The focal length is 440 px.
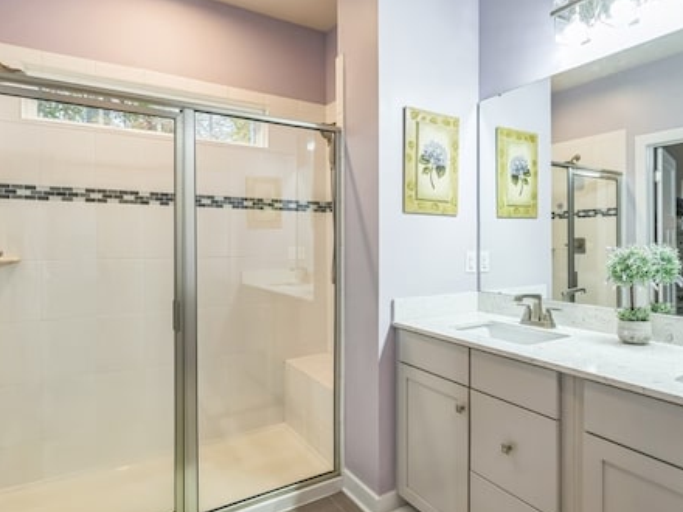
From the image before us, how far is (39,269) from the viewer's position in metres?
2.36

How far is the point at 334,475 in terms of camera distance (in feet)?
7.47

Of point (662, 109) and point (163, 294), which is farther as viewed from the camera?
point (163, 294)

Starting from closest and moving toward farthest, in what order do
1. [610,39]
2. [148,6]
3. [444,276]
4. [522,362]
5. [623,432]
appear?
1. [623,432]
2. [522,362]
3. [610,39]
4. [444,276]
5. [148,6]

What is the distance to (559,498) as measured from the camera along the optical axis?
1.28m

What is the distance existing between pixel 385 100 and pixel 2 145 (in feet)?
5.96

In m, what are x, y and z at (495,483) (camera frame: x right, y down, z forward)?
(0.55, 0.81, 1.50)

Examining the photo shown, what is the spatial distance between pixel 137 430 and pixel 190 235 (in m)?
1.20

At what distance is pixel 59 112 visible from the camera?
2.38 m

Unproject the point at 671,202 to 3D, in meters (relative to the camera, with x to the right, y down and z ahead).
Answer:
(1.24, -0.20, 1.51)

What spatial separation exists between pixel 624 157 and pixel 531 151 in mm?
480

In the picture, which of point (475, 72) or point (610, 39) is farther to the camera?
point (475, 72)

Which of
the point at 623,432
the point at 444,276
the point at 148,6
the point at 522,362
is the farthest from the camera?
the point at 148,6

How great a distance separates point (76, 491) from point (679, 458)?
8.47 feet

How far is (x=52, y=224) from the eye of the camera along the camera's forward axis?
2391 millimetres

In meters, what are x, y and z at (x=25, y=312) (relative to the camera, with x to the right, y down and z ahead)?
(-1.51, 0.27, 2.34)

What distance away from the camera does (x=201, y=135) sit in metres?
2.21

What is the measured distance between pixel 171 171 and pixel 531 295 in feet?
6.00

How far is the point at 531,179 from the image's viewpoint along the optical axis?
82.0 inches

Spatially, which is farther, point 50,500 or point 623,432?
point 50,500

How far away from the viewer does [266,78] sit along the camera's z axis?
300cm

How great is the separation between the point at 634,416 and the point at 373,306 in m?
1.16

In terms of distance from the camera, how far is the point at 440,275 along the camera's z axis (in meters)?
2.17
